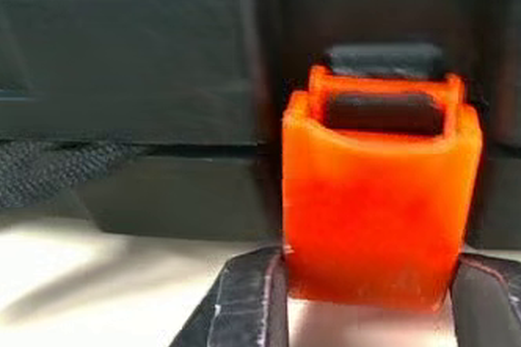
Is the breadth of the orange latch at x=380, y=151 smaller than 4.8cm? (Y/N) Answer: Y
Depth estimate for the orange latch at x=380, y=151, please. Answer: About 8.3cm
